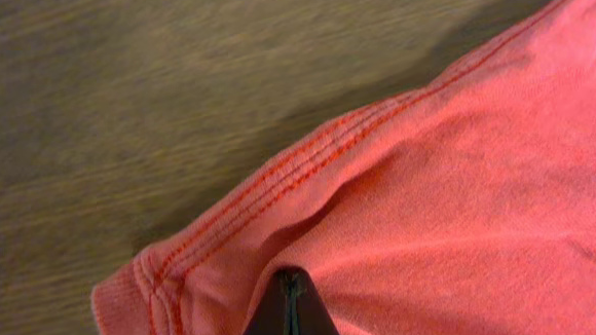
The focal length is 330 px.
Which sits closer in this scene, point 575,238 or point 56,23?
point 575,238

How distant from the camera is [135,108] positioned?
0.372 feet

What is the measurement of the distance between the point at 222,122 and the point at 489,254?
9.2 centimetres

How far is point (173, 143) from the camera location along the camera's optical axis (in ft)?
0.363

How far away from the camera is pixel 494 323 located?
0.319ft

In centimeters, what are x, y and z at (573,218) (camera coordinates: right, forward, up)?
(8.1, 9.7, -1.5)

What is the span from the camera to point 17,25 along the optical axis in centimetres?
12.1

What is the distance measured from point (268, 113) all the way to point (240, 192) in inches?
1.07

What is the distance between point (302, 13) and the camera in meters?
0.113

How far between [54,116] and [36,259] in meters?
0.049

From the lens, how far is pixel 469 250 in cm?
9.9

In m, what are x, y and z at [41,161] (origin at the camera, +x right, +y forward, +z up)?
(-0.089, 0.114, 0.002)

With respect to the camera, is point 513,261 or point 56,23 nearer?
point 513,261

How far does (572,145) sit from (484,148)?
0.026 meters

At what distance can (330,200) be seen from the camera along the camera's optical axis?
103mm

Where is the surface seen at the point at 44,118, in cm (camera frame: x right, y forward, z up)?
(-8.9, 11.6, 1.7)

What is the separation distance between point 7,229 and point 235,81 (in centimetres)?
9.2

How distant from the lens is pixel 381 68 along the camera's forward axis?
10.8 centimetres

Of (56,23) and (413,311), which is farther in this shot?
(56,23)

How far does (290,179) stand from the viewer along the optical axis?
10.3cm
